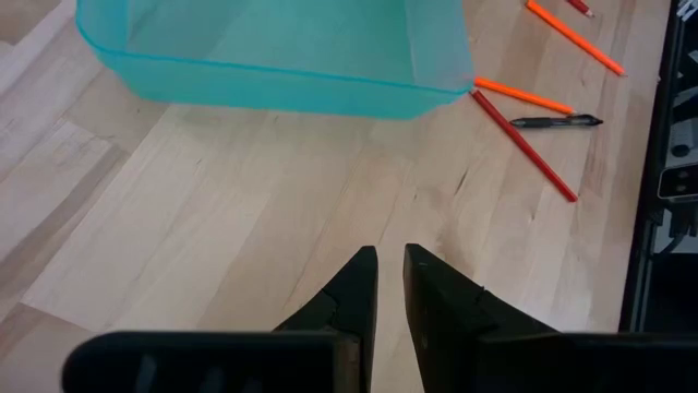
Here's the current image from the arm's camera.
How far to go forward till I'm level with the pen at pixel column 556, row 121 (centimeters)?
Roughly 30.0 centimeters.

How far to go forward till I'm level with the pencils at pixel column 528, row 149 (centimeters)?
Roughly 26.8 centimeters.

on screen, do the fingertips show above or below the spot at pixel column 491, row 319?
In the photo, the fingertips are above the spot at pixel column 491, row 319.

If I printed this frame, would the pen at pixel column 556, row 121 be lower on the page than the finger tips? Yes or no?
No.

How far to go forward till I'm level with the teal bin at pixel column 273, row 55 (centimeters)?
Roughly 22.0 centimeters.

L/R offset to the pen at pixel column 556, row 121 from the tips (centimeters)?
21.6 centimeters right or so.

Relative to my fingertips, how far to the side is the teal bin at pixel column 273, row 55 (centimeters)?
Close to 7.7 centimeters left.

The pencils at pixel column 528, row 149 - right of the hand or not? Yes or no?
Yes.

